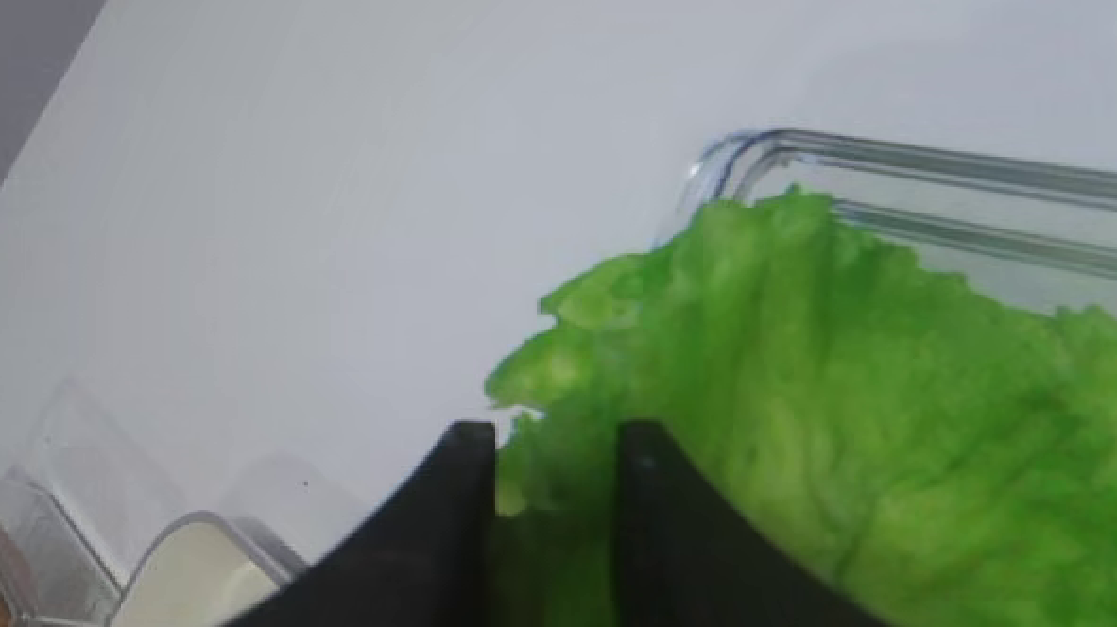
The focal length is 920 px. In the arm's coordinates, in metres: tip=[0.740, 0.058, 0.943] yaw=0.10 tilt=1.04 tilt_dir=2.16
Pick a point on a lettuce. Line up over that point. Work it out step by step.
Lettuce: at (855, 444)
Going straight down, the gripper lands at: (554, 489)
Gap right in the image ~ 0.024 m
Gap up in the image ~ 0.014 m
Image right, in the arm's axes = (cos(yaw), sin(yaw)) = (cos(0.10), sin(0.10)) = (0.995, 0.100)
Image up, in the arm's axes = (-sin(yaw), cos(yaw)) = (-0.100, 0.995)
Move = gap right * image right + gap up * image up = 0.024 * (0.995, 0.100) + 0.014 * (-0.100, 0.995) = (0.022, 0.016) m
New position = tip + move = (0.740, 0.058) + (0.022, 0.016) = (0.762, 0.074) m
Distance to move = sqrt(0.022**2 + 0.016**2) = 0.027 m
Lined up already (within 0.02 m)? 0.027 >= 0.02, so no
